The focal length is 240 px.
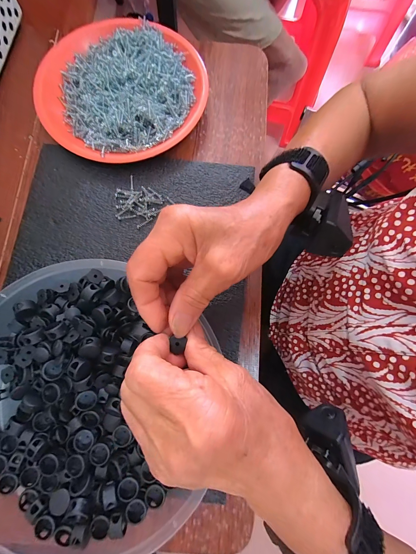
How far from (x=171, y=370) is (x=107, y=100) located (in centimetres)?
30.5

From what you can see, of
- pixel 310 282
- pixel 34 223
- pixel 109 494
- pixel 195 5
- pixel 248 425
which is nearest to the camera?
pixel 248 425

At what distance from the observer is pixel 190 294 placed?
0.16 meters

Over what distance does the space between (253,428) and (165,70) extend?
0.36m

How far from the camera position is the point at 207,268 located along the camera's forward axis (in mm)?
146

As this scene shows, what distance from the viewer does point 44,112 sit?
26.8 centimetres

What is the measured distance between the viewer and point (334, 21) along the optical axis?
60.0 centimetres

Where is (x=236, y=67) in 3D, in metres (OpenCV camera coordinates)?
(0.038, -0.281, 0.315)

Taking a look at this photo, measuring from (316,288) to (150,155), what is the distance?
0.25 meters

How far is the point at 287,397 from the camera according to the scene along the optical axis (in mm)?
373

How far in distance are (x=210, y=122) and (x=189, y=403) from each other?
1.042ft

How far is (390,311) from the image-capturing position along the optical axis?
8.14 inches

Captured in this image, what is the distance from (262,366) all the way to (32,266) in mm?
363

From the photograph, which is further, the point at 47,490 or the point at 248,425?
the point at 47,490

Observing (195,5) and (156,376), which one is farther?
(195,5)

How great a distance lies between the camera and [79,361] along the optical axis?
19.5 centimetres

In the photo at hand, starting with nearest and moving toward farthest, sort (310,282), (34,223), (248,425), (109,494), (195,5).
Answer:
(248,425)
(109,494)
(34,223)
(310,282)
(195,5)

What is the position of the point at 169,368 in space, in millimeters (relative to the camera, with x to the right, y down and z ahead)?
(-20, 48, 123)

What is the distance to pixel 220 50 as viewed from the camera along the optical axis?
31.5cm

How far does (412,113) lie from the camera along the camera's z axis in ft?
0.66

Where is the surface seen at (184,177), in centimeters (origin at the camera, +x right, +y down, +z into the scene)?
(-2.7, -11.4, 27.2)

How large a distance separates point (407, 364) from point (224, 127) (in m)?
0.32

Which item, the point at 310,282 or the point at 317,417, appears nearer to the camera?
the point at 317,417
